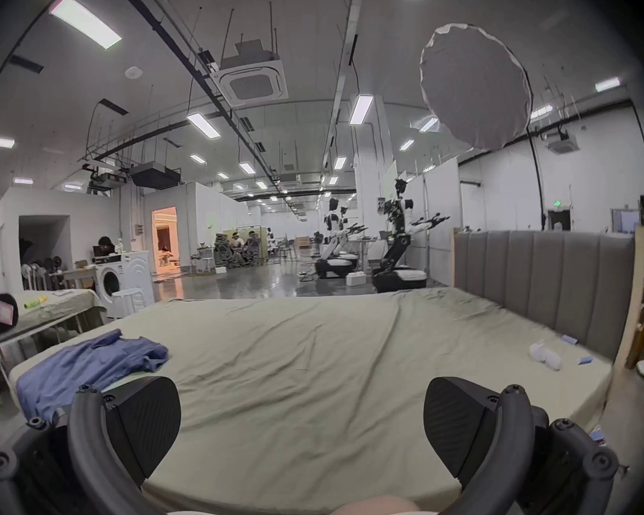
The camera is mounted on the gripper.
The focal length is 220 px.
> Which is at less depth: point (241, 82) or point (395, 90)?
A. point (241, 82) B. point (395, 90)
A
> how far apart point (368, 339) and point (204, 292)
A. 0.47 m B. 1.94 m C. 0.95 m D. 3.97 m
D
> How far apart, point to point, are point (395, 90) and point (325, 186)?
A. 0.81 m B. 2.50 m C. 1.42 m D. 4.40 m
D
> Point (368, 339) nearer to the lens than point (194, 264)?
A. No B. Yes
B
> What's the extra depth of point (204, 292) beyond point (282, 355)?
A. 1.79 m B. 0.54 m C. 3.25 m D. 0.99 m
C
